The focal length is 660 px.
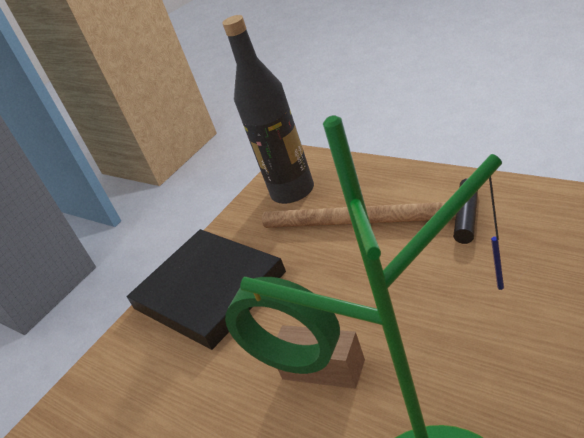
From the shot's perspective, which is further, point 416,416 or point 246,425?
point 246,425

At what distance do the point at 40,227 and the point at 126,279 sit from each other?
0.996 feet

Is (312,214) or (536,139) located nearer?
(312,214)

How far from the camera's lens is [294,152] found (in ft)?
3.364

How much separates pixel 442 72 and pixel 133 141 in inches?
46.84

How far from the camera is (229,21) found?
0.919 metres

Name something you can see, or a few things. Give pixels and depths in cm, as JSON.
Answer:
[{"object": "hammer", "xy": [379, 216], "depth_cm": 95.2}, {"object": "box", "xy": [201, 285], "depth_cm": 92.8}]

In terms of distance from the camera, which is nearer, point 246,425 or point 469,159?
point 246,425

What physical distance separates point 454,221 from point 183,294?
393 millimetres

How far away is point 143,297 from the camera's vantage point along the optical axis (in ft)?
3.099

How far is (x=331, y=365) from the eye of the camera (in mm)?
740

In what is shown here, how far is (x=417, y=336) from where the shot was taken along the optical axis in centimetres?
78.8

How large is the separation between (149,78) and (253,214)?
4.696 feet

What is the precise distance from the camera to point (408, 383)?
51.4 centimetres

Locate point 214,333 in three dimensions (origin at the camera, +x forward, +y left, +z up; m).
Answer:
(0.862, 0.100, -0.149)

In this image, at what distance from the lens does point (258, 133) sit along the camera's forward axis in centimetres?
99.3

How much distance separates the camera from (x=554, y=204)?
35.28 inches

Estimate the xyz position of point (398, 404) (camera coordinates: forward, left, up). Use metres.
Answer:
(0.724, -0.116, -0.203)
